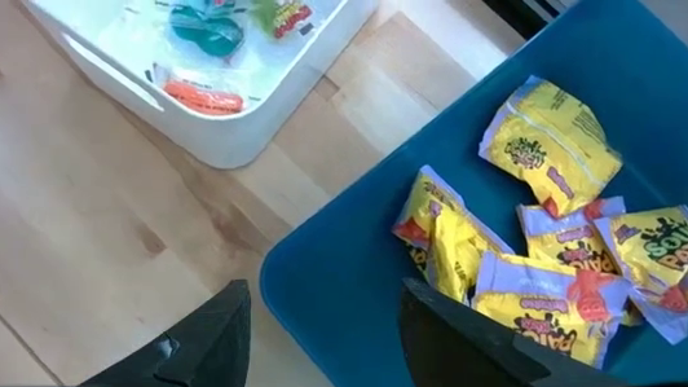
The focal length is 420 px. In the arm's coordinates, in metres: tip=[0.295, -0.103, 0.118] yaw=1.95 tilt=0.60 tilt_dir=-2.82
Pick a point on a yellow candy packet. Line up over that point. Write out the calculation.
Yellow candy packet: at (445, 237)
Where the gripper would land: (304, 320)
Gap right in the picture ≈ 0.069 m
Gap up in the picture ≈ 0.040 m
Picture right, in the arm's axes = (cos(yaw), sin(yaw)) = (cos(1.95), sin(1.95)) = (-0.370, 0.929)
Picture up, in the arm's axes = (-sin(yaw), cos(yaw)) = (-0.929, -0.370)
Move = gap right × picture right + gap up × picture up = 0.069 × (-0.370, 0.929) + 0.040 × (-0.929, -0.370) = (-0.063, 0.049) m
New position = tip + move = (0.295, -0.103) + (-0.063, 0.049) = (0.232, -0.054) m
Length of the move = √((-0.063)² + 0.049²) = 0.080 m
Already lined up (within 0.02 m)? 0.080 ≥ 0.02, so no
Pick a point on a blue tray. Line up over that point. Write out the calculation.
Blue tray: at (605, 52)
Where the gripper would land: (304, 320)
Gap right in the picture ≈ 0.175 m
Gap up in the picture ≈ 0.154 m
Picture right, in the arm's axes = (cos(yaw), sin(yaw)) = (cos(1.95), sin(1.95)) = (-0.370, 0.929)
Picture up, in the arm's axes = (-sin(yaw), cos(yaw)) = (-0.929, -0.370)
Move = gap right × picture right + gap up × picture up = 0.175 × (-0.370, 0.929) + 0.154 × (-0.929, -0.370) = (-0.208, 0.106) m
New position = tip + move = (0.295, -0.103) + (-0.208, 0.106) = (0.087, 0.003) m
Length of the move = √((-0.208)² + 0.106²) = 0.233 m
Already lined up (within 0.02 m)? 0.233 ≥ 0.02, so no
